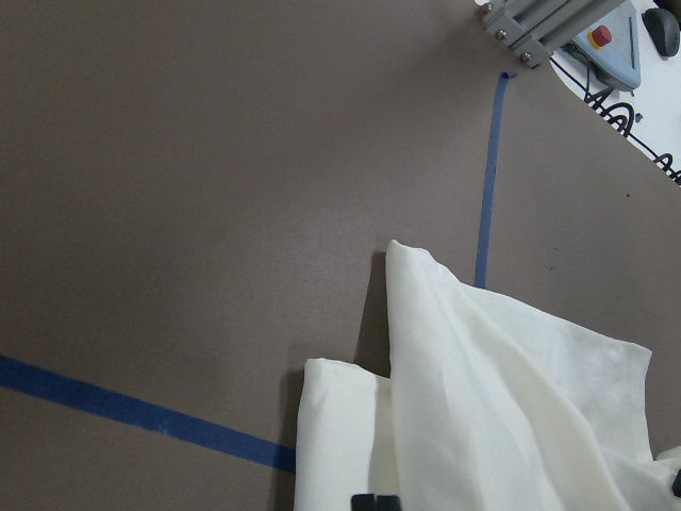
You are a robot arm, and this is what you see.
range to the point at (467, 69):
40 cm
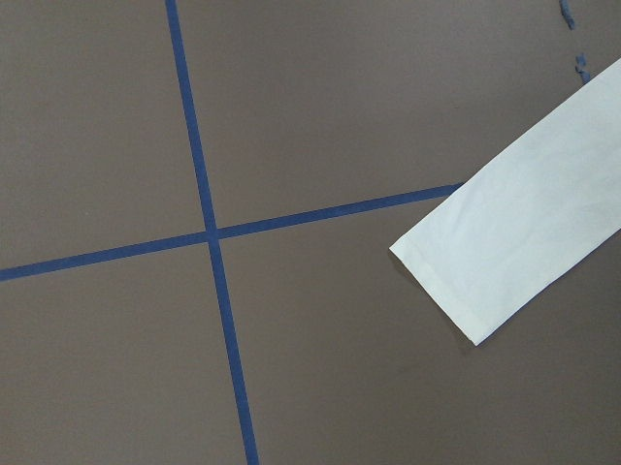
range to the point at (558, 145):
45 cm
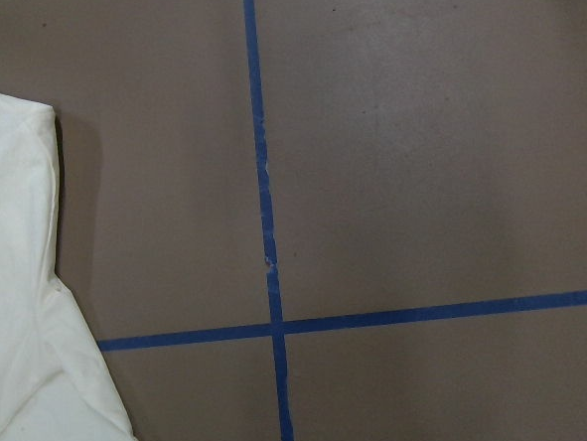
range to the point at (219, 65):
42 cm
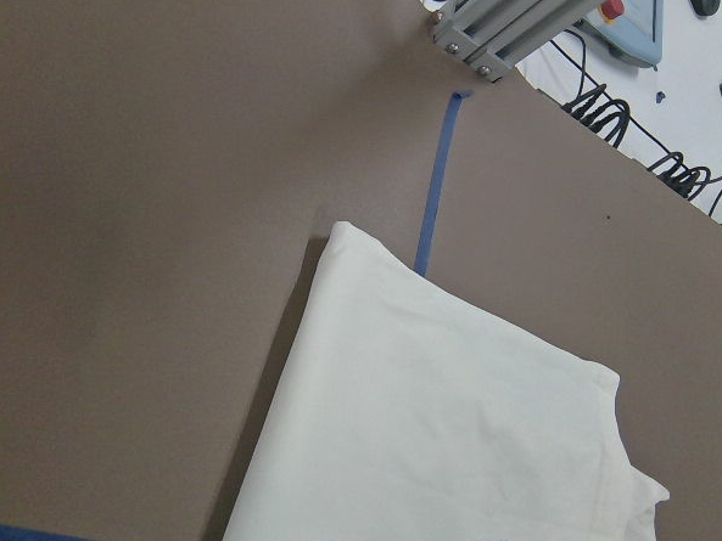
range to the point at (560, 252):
46 cm
